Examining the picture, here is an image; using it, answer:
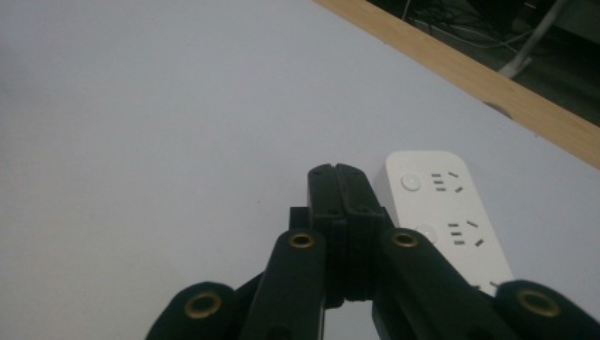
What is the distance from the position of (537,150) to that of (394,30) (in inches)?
9.55

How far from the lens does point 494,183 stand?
27.6 cm

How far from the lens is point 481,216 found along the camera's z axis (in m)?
0.219

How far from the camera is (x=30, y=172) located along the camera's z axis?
252 millimetres

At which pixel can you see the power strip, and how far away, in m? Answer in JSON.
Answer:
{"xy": [446, 213], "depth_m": 0.219}

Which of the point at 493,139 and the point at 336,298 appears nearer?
the point at 336,298

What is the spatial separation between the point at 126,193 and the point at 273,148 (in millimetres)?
127

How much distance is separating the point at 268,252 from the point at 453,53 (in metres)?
0.371

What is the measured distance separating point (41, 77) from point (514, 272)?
47.2 centimetres

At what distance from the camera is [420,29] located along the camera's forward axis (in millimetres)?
1619

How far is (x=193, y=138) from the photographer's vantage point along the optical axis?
283mm

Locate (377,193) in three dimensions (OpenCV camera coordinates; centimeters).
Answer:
(6.4, 1.9, 25.3)

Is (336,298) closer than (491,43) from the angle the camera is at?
Yes

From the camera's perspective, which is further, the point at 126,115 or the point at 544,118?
the point at 544,118

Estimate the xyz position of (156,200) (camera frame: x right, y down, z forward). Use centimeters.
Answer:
(-11.4, 2.5, 24.5)

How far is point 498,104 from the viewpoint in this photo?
0.363 meters

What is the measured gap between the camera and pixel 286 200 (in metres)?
0.251

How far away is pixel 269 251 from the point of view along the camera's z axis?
8.90 inches
